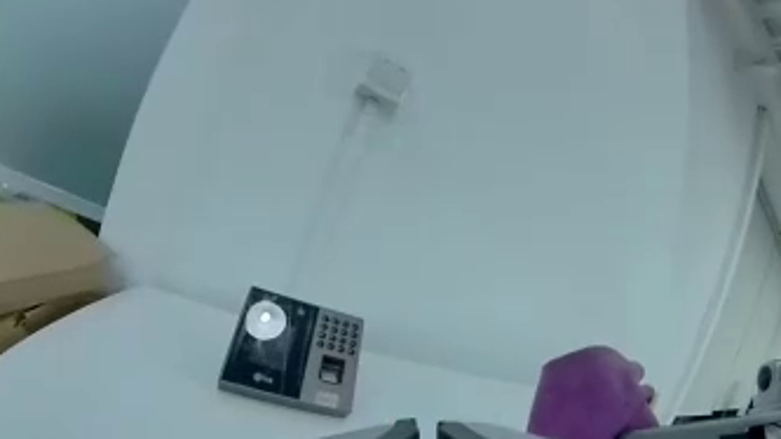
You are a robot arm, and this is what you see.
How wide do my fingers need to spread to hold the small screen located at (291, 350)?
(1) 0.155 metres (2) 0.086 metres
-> 2
